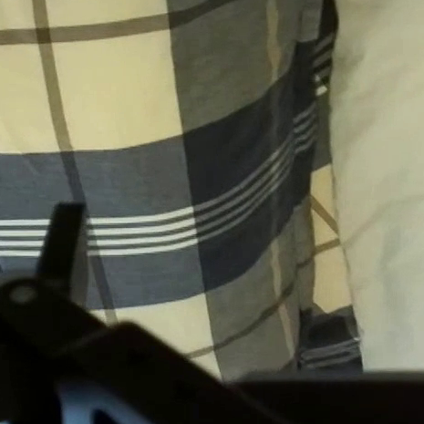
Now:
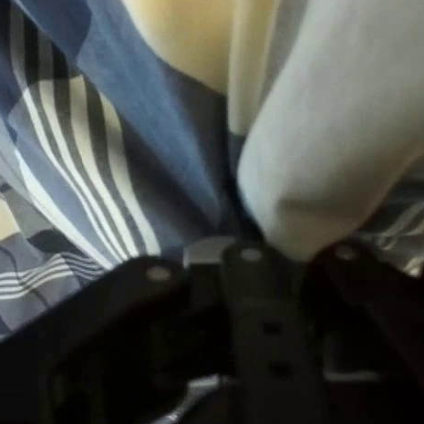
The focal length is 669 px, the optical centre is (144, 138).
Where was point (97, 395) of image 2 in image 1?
on the gripper
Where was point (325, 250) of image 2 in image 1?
on the gripper
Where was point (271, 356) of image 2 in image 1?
on the gripper
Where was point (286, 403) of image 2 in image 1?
on the gripper
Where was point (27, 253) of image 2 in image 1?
out of view
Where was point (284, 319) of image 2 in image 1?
on the gripper
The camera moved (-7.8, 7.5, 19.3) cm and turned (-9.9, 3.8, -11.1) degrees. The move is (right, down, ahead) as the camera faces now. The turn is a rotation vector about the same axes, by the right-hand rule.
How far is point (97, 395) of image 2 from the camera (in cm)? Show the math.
In image 1: it moves with the camera, so can't triangulate
Depth ≈ 10.6 cm
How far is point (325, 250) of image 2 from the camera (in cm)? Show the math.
In image 1: it moves with the camera, so can't triangulate
Depth ≈ 13.1 cm
